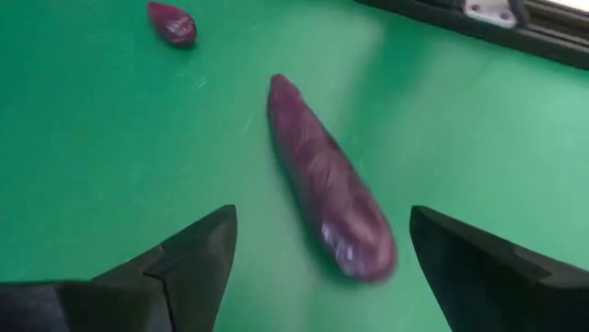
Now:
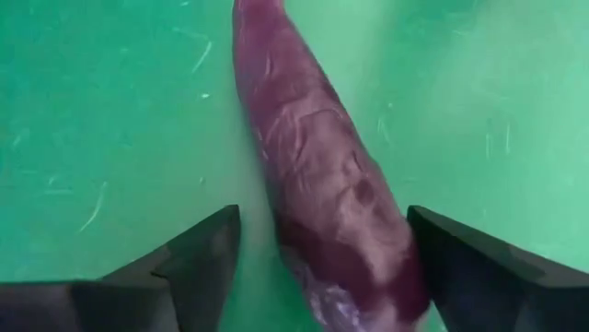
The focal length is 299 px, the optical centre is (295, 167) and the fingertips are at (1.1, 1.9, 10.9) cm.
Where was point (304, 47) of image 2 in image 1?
[318, 121]
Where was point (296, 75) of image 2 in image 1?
[319, 138]
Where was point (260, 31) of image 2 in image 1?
[293, 113]
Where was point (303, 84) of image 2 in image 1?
[323, 143]
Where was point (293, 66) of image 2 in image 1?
[315, 133]
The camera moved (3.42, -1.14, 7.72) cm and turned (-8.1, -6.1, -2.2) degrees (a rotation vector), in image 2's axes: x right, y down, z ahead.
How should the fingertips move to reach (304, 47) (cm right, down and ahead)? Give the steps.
Match in image 1: (318, 121)
Lens distortion: small
Corrected for the turn = (318, 121) rotated by (8.1, 6.1, 2.2) degrees = (354, 77)
Disparity in x = 354 - 304 = 50 px
Pixels from centre = 354 - 295 = 59 px
Depth = (focal length * move right - pixels from centre * move ahead) / disparity = (299 * 3.42 - 59 * 7.72) / 50 = (1022.58 - 455.48) / 50 = 567.1 / 50 = 11.3 cm
Right of the camera = (x - centre x) * depth / focal length = (304 - 295) * 11.3 / 299 = 0.3 cm
Down from the camera = (y - centre y) * depth / focal length = (47 - 167) * 11.3 / 299 = -4.5 cm
From the fingertips = (right, down, depth) - fingertips = (0.3, -4.5, 11.3) - (1.1, 1.9, 10.9) = (-0.8, -6.4, 0.4) cm
Between the fingers? no
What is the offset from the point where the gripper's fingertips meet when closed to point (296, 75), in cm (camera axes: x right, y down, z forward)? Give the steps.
Match in image 1: (319, 138)
Lens distortion: small
Corrected for the turn = (319, 138) rotated by (8.1, 6.1, 2.2) degrees = (354, 95)
Disparity in x = 354 - 296 = 58 px
Pixels from centre = 354 - 295 = 59 px
Depth = (focal length * move right - pixels from centre * move ahead) / disparity = (299 * 3.42 - 59 * 7.72) / 58 = (1022.58 - 455.48) / 58 = 567.1 / 58 = 9.8 cm
Right of the camera = (x - centre x) * depth / focal length = (296 - 295) * 9.8 / 299 = 0.0 cm
Down from the camera = (y - centre y) * depth / focal length = (75 - 167) * 9.8 / 299 = -3.0 cm
From the fingertips = (right, down, depth) - fingertips = (0.0, -3.0, 9.8) - (1.1, 1.9, 10.9) = (-1.1, -4.9, -1.1) cm
Between the fingers? no
